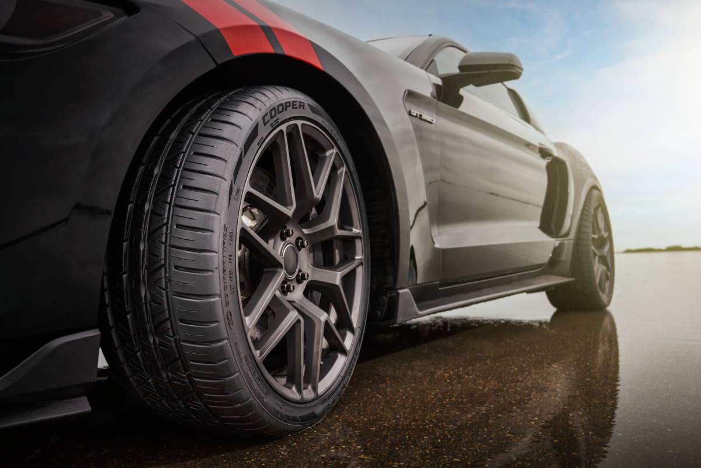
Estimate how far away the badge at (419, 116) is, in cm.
157.5
